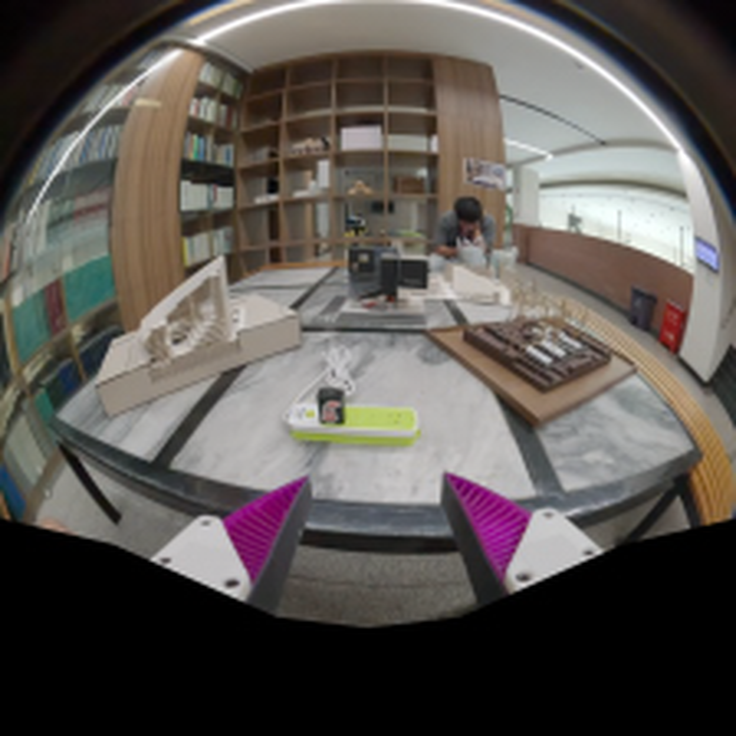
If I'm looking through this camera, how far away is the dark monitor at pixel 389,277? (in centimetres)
90.2 cm.
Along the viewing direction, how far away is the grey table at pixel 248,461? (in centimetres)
38.2 cm.
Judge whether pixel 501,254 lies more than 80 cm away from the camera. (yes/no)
Yes.
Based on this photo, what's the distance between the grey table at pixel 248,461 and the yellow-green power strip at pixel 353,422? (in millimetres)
170 mm.
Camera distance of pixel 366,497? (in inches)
13.2 in.
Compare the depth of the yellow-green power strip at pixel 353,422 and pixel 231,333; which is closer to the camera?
The yellow-green power strip at pixel 353,422.
